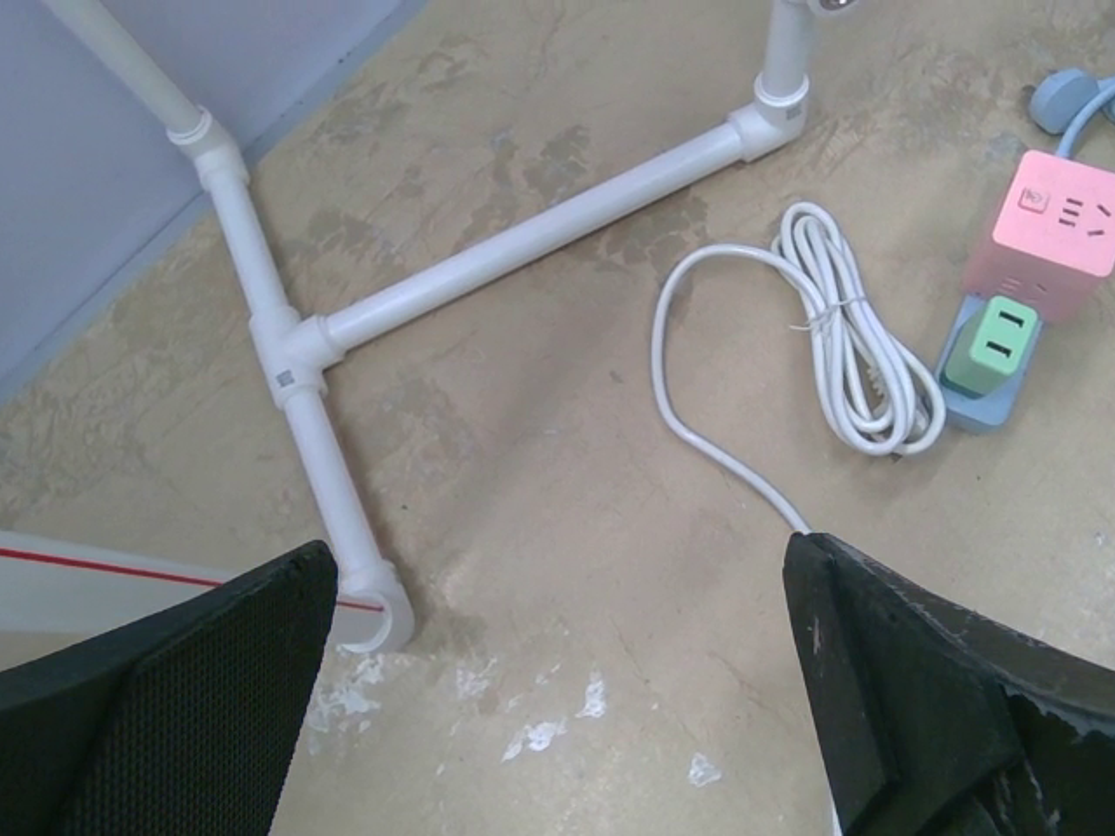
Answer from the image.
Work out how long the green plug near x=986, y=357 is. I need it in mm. 53 millimetres.
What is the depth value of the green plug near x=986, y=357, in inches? 14.7 inches.
